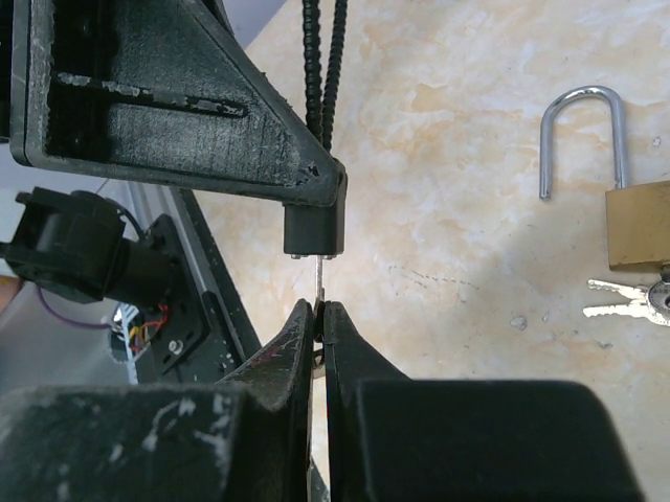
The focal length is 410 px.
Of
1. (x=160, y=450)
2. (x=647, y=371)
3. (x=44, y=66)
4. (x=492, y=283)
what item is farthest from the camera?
(x=492, y=283)

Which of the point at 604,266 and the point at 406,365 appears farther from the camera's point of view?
the point at 406,365

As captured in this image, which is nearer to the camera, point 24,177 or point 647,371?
point 647,371

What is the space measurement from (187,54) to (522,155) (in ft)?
0.763

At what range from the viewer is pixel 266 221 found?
40.1cm

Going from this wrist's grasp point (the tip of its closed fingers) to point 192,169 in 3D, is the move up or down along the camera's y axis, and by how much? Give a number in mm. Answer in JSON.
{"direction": "up", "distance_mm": 45}

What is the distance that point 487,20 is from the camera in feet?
1.099

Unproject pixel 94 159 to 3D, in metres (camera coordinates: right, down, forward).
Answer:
(-0.069, -0.027, 0.117)

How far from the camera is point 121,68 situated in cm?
11.5

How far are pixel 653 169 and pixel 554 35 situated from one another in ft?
0.433

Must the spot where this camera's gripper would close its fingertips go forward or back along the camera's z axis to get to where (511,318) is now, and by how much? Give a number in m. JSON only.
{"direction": "forward", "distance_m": 0.093}

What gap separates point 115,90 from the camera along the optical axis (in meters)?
0.108

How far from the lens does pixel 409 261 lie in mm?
295

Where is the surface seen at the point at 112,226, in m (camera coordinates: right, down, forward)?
(-0.200, -0.025, 0.366)

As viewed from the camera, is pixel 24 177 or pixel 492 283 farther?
pixel 24 177

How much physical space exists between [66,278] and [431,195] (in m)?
0.303

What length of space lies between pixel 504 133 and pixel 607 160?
70 mm

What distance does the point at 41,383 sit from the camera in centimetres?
53.2

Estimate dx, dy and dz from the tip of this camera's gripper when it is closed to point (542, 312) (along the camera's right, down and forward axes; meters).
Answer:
(0.123, 0.013, 0.084)

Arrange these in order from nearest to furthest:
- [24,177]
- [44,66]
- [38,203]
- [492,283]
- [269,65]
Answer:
1. [44,66]
2. [492,283]
3. [38,203]
4. [269,65]
5. [24,177]

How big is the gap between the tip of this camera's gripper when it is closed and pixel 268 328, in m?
0.211

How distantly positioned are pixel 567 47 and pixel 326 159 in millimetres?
263

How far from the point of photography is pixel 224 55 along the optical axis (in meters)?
0.115

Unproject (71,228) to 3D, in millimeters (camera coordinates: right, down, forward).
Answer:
(-219, -22, 338)

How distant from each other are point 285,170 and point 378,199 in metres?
0.220

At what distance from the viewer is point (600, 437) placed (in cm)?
3.2

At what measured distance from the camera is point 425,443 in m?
0.031
